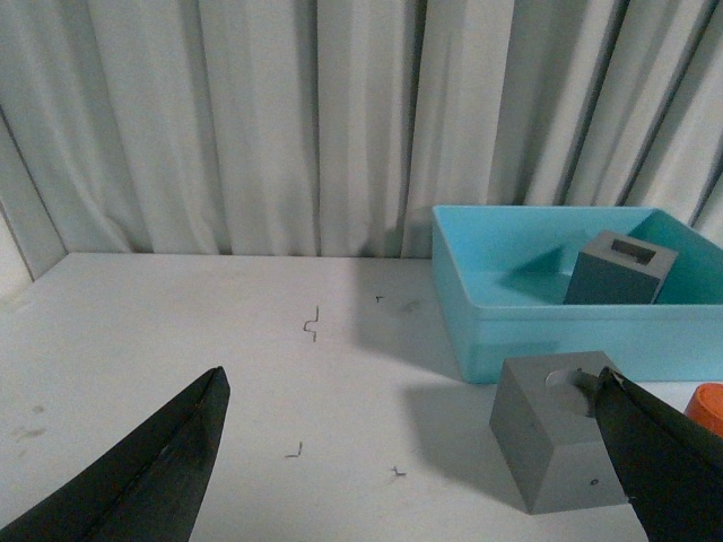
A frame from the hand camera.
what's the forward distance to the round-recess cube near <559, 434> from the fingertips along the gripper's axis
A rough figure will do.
Estimated 13 cm.
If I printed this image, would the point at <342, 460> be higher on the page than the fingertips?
Nope.
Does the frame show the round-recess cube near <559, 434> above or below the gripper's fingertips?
In the frame, the round-recess cube near <559, 434> is below the gripper's fingertips.
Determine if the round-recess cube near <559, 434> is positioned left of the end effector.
nope
